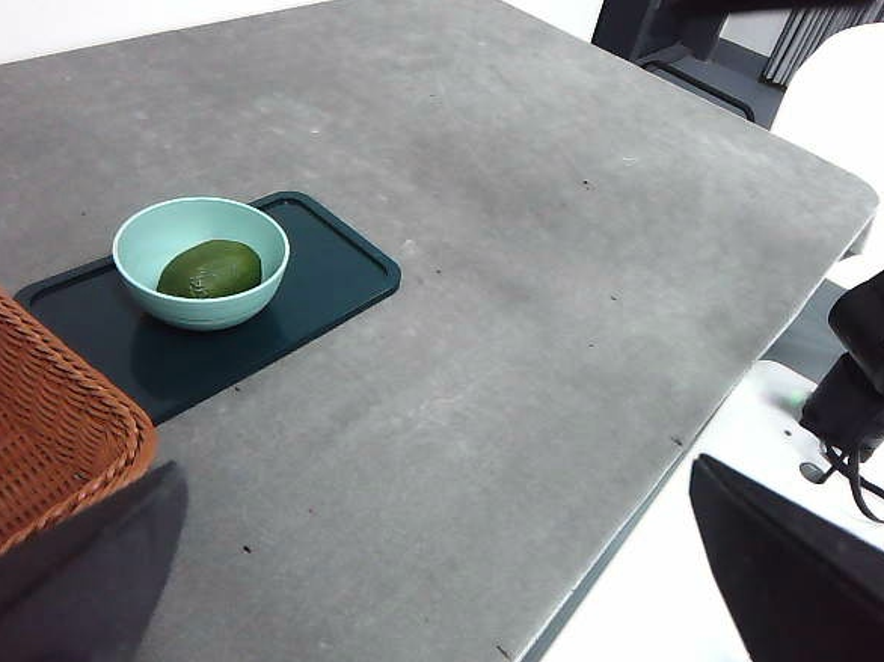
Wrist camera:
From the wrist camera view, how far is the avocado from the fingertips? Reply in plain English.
Distance from the claw tips to the avocado is estimated at 437 millimeters.
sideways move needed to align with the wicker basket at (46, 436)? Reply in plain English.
The TCP must translate sideways to align with the wicker basket, by 244 millimeters to the left.
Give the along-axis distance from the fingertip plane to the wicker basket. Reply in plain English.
In the gripper's forward direction, the gap from the tips to the wicker basket measures 265 millimeters.
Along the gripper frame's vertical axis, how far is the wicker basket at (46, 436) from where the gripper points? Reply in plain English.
The up/down offset of the wicker basket at (46, 436) from the tool axis, in the tool frame, is 149 millimeters down.
